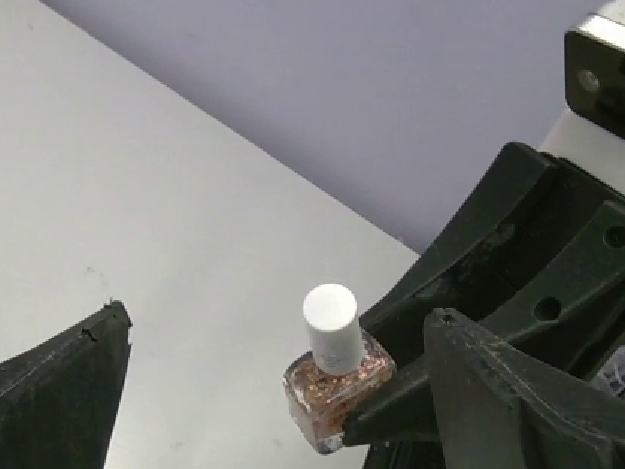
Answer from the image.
From where the picture was taken, point [610, 75] is about 8.0 in away.
Measured from the camera, point [225, 163] is 30.6 in away.
Along the camera's viewing axis, point [75, 235] is 23.0 in out.
From the lens, point [221, 311] is about 23.8 in away.
Measured from the camera, point [575, 341] is 7.9 in away.
